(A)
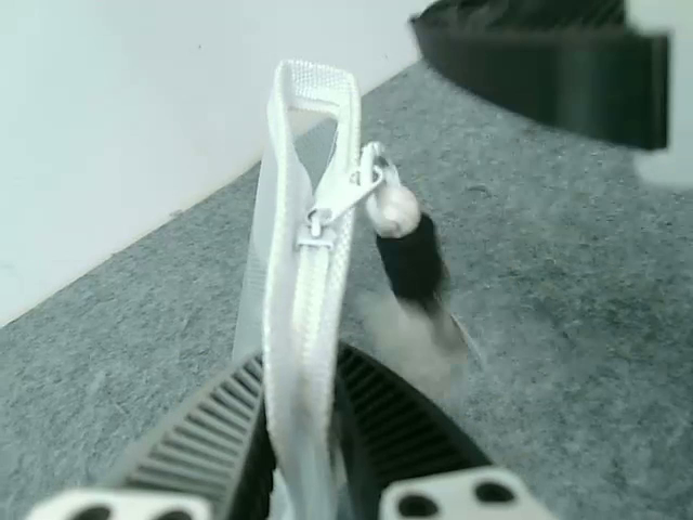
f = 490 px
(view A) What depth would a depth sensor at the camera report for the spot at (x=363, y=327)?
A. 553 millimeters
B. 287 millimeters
B
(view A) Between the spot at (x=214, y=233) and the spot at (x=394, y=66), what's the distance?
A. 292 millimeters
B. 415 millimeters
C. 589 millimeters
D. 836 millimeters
A
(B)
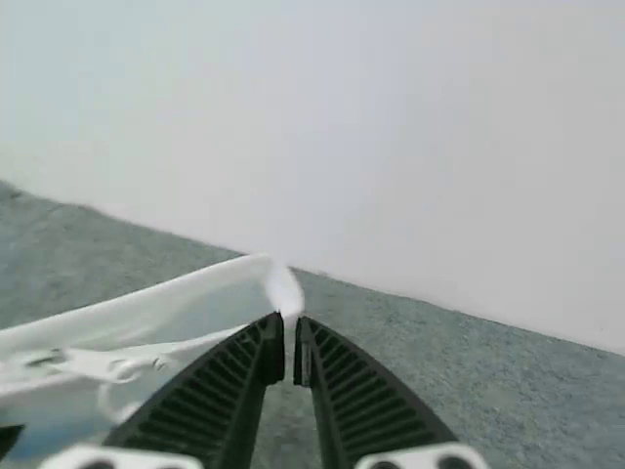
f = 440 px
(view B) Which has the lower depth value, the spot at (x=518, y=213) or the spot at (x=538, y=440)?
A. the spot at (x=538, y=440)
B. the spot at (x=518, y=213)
A
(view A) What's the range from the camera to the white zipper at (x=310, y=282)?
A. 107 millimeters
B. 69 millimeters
A
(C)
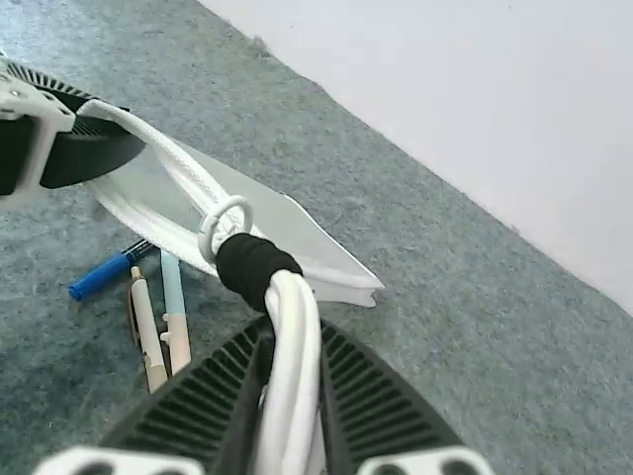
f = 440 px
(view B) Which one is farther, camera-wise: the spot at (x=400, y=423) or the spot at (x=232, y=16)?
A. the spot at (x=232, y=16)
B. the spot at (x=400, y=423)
A
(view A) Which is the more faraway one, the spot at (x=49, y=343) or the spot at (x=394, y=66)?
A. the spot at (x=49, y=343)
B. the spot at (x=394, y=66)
B
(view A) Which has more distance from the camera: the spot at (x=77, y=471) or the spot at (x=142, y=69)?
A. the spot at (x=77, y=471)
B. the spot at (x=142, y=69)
B
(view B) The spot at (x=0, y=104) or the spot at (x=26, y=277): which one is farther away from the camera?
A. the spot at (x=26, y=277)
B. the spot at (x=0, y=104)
B
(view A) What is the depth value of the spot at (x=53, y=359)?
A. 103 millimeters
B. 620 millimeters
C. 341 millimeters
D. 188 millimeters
C
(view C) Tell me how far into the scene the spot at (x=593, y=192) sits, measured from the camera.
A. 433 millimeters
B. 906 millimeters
A
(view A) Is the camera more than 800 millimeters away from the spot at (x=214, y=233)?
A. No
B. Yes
A
